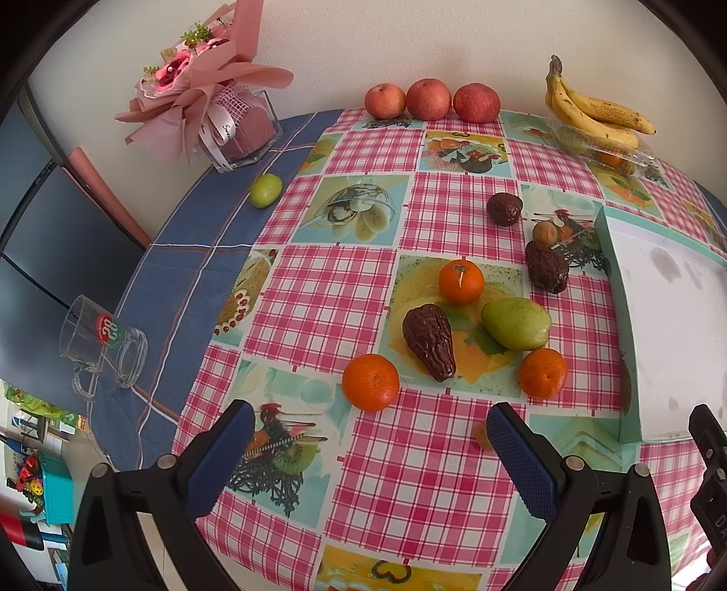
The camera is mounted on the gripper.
### Given 9.2 centimetres, is the green mango at (516, 323) nearer the camera than that?
No.

### what depth is the spot at (356, 86) at
Say it as you would aloud.
Forty centimetres.

### how far behind the dark wrinkled avocado at (430, 341), depth-wise, is the small green fruit at (266, 191)? Say it as you would aloud.
Thirteen centimetres.

### Distance of the spot at (581, 252) from camera < 10 centimetres?
No.

